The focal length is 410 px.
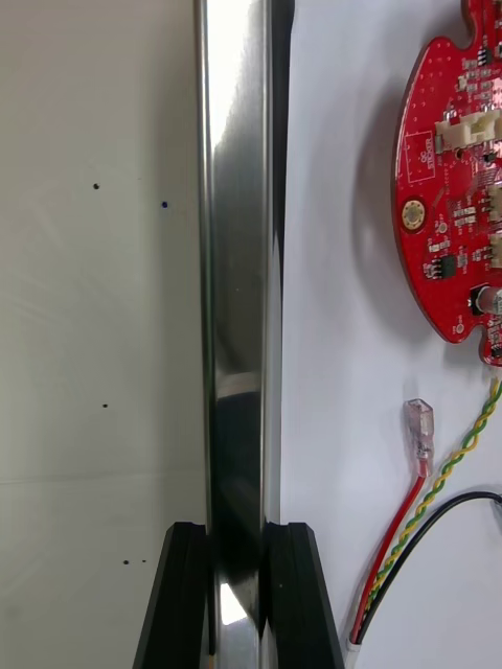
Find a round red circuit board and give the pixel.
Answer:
(455, 189)

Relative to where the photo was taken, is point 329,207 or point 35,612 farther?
point 35,612

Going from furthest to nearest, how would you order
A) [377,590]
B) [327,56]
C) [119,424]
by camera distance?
[377,590] > [119,424] > [327,56]

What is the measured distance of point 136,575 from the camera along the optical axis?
0.477ft

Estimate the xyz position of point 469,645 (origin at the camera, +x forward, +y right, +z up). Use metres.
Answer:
(0.169, 0.094, -0.129)

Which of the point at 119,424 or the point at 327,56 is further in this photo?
the point at 119,424

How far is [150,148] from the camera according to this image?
0.360ft

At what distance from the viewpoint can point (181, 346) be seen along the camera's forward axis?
4.92 inches

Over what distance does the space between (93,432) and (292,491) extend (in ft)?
0.228

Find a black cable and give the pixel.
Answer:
(431, 522)

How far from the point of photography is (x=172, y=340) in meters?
0.124

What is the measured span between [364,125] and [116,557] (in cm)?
15.9

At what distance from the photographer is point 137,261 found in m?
0.117

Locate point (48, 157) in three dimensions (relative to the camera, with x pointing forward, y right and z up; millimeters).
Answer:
(108, -51, 47)

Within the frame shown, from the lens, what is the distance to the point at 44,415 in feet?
0.416

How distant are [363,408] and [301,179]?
0.075 meters

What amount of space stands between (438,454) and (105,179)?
0.139m

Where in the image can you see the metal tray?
[238, 260]

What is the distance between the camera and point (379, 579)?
158 millimetres

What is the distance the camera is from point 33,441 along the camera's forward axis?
5.07 inches
